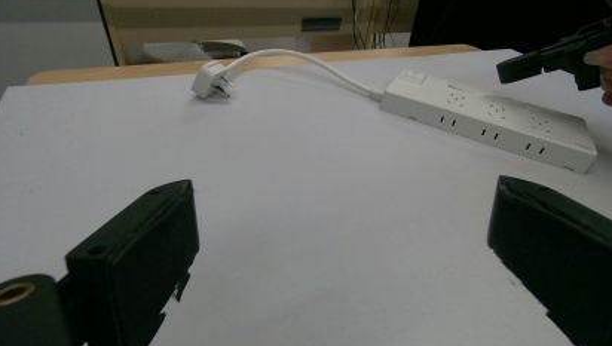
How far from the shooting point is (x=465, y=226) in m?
0.24

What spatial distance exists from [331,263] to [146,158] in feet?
0.59

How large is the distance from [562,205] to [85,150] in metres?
0.32

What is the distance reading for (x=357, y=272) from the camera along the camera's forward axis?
0.660ft

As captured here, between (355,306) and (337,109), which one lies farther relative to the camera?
(337,109)

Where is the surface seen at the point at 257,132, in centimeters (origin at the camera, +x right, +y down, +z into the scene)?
(-4.7, -3.9, 31.8)

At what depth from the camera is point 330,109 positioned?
370 mm

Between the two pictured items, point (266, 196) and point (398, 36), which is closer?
point (266, 196)

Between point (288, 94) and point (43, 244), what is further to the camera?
point (288, 94)

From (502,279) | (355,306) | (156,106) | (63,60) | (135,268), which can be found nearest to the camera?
(135,268)

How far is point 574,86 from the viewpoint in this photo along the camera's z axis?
19.76 inches

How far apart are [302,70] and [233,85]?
0.11 metres

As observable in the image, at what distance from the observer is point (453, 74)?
49.4 cm

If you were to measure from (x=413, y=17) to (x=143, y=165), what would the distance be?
1.77m

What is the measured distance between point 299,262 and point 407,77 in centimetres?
29.0

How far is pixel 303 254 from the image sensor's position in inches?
8.21

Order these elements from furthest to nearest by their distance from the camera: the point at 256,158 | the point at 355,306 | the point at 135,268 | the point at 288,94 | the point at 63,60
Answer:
the point at 63,60 > the point at 288,94 > the point at 256,158 > the point at 355,306 > the point at 135,268

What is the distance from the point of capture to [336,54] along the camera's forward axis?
0.58m

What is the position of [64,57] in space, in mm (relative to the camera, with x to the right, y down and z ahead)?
(-886, -426, 1182)

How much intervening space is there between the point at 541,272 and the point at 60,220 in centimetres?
25.8

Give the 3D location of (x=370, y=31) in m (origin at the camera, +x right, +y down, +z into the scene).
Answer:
(0.332, -0.724, 1.644)

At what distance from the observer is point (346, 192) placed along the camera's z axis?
0.852 feet

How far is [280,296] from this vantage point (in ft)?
0.60
